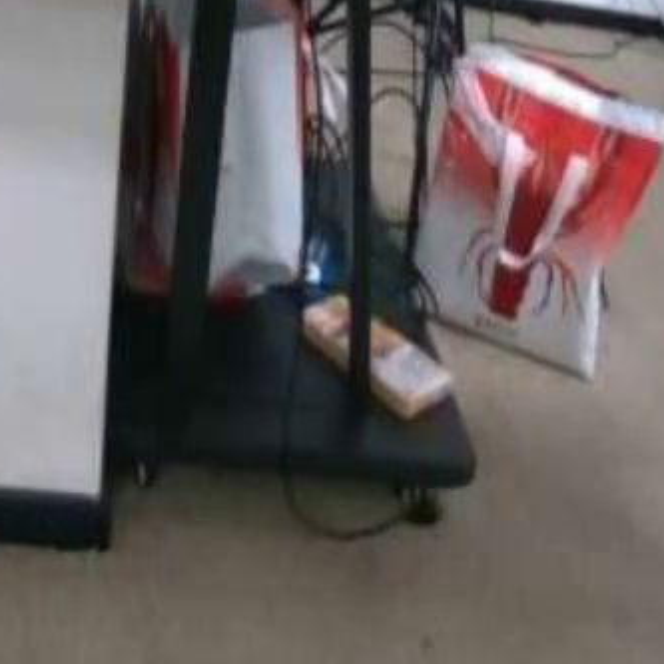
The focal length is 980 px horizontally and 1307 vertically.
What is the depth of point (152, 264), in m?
1.21
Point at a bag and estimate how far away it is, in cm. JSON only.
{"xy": [543, 158], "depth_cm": 135.0}
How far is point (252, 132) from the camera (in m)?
1.11
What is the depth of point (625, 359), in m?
1.50
